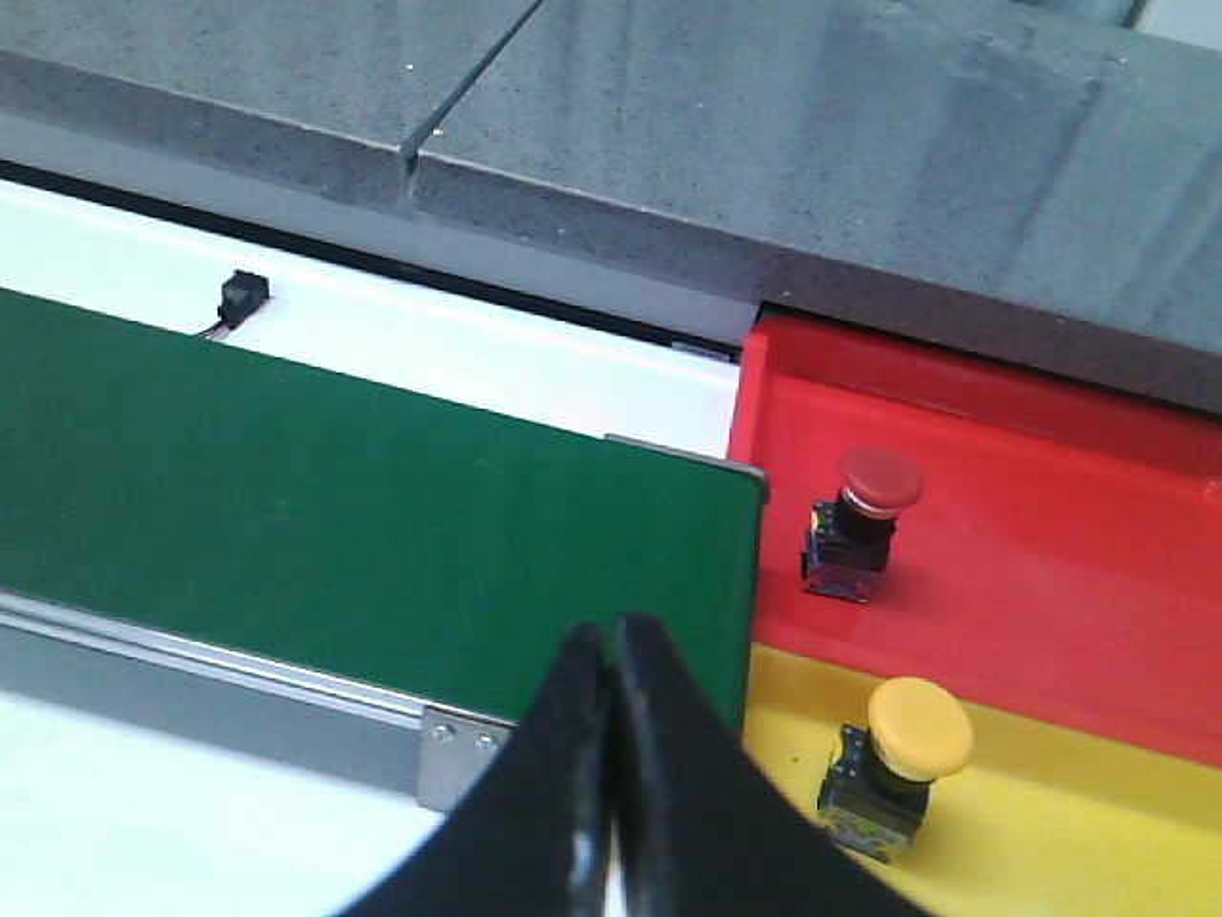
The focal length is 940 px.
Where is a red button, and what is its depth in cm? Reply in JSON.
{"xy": [884, 478], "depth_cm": 43.2}
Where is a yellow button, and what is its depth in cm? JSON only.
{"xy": [919, 721], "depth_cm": 34.0}
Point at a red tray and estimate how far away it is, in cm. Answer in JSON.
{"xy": [1054, 583], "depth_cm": 50.8}
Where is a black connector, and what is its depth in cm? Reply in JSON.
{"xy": [243, 291], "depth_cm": 55.8}
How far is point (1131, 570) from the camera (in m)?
0.53
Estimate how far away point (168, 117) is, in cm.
56.0
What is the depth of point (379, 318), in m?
0.58
